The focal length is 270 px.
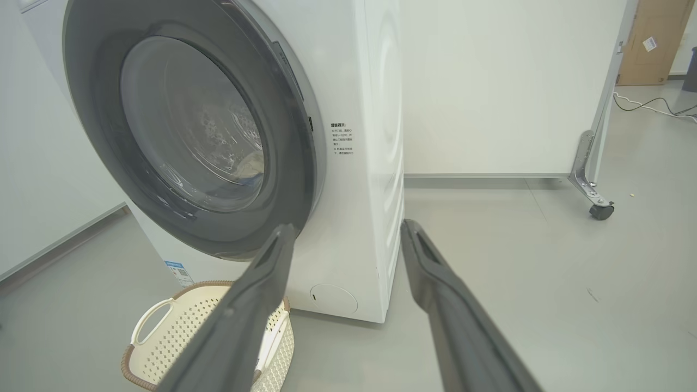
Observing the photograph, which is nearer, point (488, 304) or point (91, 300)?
point (488, 304)

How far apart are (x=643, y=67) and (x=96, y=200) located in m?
3.302

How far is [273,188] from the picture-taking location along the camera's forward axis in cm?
41.5

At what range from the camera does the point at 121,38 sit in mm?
383

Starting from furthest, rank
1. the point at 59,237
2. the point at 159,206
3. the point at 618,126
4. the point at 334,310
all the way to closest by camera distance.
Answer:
the point at 618,126 → the point at 59,237 → the point at 334,310 → the point at 159,206

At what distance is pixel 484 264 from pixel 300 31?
68.6 centimetres

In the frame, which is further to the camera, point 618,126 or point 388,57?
point 618,126

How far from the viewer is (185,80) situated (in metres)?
0.433

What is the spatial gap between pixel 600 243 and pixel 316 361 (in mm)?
801

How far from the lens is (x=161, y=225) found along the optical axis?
529 mm

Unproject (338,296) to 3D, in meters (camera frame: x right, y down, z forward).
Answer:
(-0.017, 0.207, 0.556)

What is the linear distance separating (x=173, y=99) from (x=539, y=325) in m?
0.828

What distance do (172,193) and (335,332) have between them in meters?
0.449

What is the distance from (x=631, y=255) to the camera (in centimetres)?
66.1

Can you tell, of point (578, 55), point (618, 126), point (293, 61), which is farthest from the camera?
point (618, 126)

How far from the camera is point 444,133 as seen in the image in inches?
36.37

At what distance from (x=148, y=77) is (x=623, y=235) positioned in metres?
1.176

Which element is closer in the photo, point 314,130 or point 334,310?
point 314,130

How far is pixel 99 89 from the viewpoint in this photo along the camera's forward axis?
43.8 cm

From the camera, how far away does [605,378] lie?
446 millimetres

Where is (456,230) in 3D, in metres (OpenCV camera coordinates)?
(0.340, 0.105, 0.840)

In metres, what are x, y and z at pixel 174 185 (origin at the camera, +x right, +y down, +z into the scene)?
(-0.339, -0.022, 0.528)

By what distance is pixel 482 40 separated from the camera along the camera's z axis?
30.14 inches
